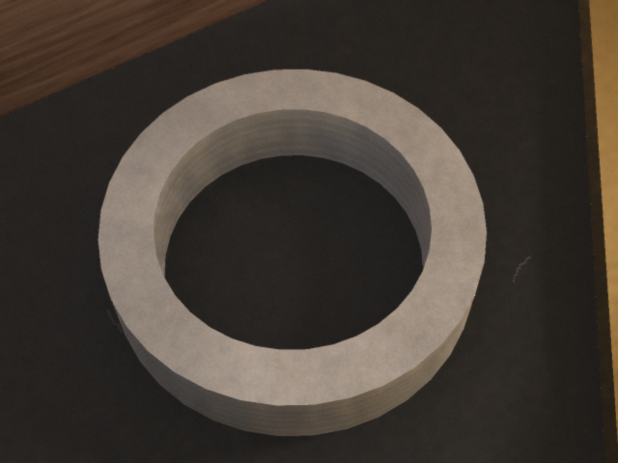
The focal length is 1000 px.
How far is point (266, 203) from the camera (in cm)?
30.4
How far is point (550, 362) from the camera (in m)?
0.279
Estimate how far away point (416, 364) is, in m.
0.253
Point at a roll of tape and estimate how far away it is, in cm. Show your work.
Position in the image: (274, 129)
Endpoints: (107, 190), (469, 310)
Apparent span = √((469 − 107)² + (310 − 190)²) = 381 px
Physical span ≈ 10.5 cm
Depth = focal length × physical span / apparent span = 1000 × 10.5 / 381 = 27.6 cm
